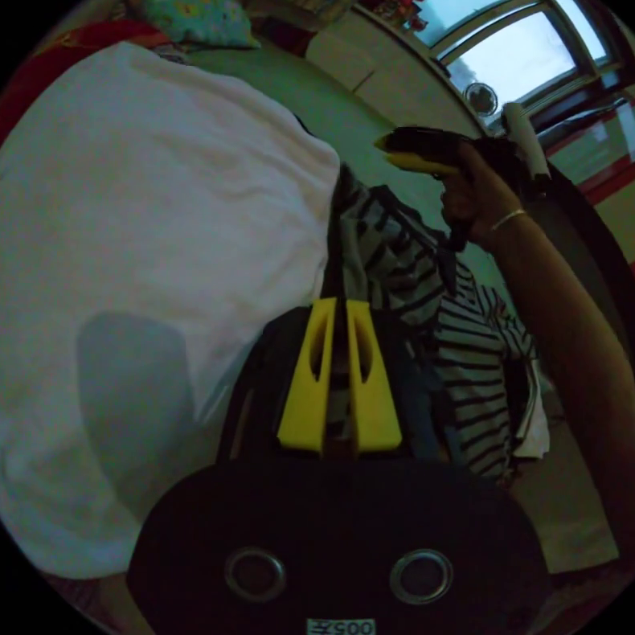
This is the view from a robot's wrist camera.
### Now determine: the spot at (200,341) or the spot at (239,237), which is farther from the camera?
the spot at (239,237)

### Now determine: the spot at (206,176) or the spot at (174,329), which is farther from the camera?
the spot at (206,176)

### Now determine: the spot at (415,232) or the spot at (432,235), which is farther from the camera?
the spot at (432,235)

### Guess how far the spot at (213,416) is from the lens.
roughly 6.4 inches

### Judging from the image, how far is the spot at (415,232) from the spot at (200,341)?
roughly 23.4 inches

